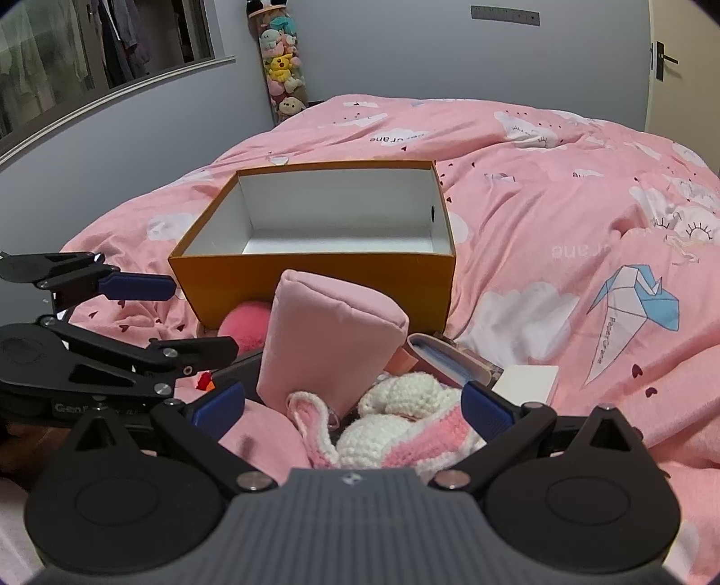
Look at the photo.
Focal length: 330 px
1. Measure the surface at (411,195) to the surface at (326,189), straight line. I need it in centimetres. Leave out the unit.
12.6
2. Depth estimate for the surface at (609,132), please. I need it in centimetres. Leave out the unit.
87.0
3. Distance of the surface at (153,546) relative to the surface at (398,398)? I need it in centimetres. Leave out the unit.
18.2
4. Distance, the surface at (243,77) to the surface at (277,98)? I need it in centimetres. Leave out the unit.
31.9
5. How far does the surface at (398,398) lie from the point of view of this shot? I need it in centimetres. Leave out the unit.
20.5
6. between the surface at (243,77) and the surface at (326,189) which is further from camera
surface at (243,77)
7. Which is closer: the surface at (153,546), the surface at (411,195)?
surface at (153,546)
